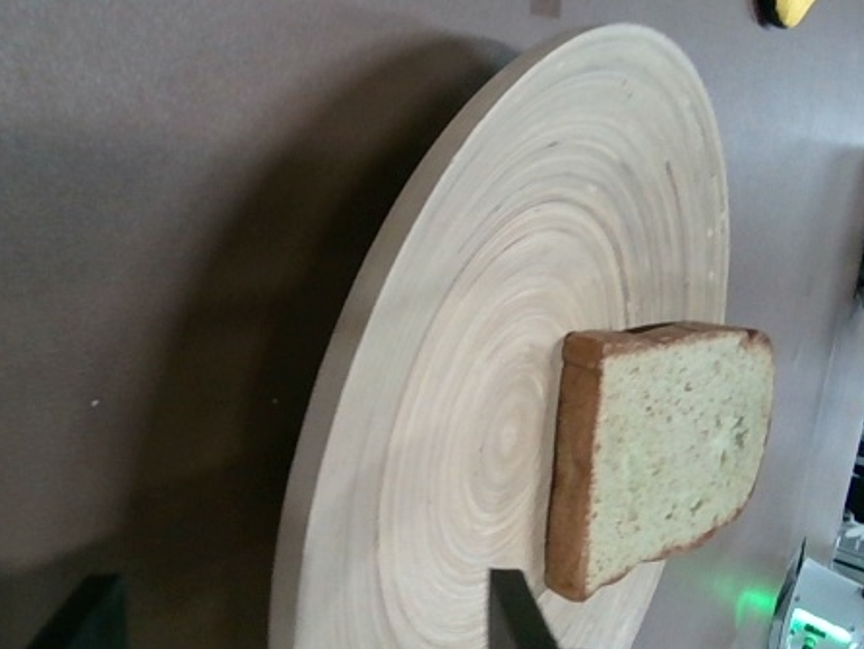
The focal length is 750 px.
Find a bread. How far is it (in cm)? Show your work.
Pixel: (665, 403)
Endpoints: (652, 559), (671, 325)
Apparent size = sqrt((671 - 652)**2 + (559 - 325)**2) = 235 px
True size ~ 10.8 cm
Depth = focal length * true size / apparent size = 750 * 10.8 / 235 = 34.5 cm
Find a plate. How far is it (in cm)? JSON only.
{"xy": [566, 208], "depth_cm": 27.4}
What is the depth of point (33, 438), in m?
0.15
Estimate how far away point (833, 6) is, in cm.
64.2
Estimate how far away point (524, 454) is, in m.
0.31
